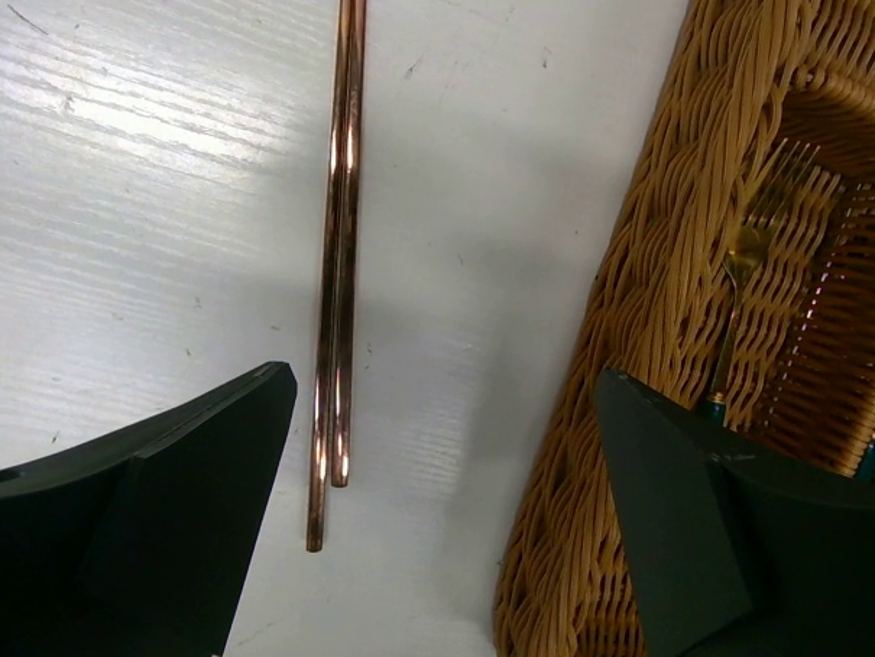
### What is the fingertip distance to the chopstick @ [329, 450]? A rough figure will do. Reply in plain English.
I estimate 9 cm.

### find the forward offset of the fork from the fingertips along the tool axis
A rough figure will do. Reply in plain English.
The fork is 11 cm ahead.

### Is the fork left or right of the gripper, and by how much? A rough figure will do. Reply in plain English.
14 cm to the right, roughly.

### Does the end effector need a leftward or rightward shift to align with the wicker tray @ [801, 49]? Reply in plain English.
Confirmed: right.

### Please estimate how far the wicker tray @ [801, 49] lies ahead of the gripper tips along its pointing axis. A rough figure will do. Reply in plain English.
Something like 9 cm.

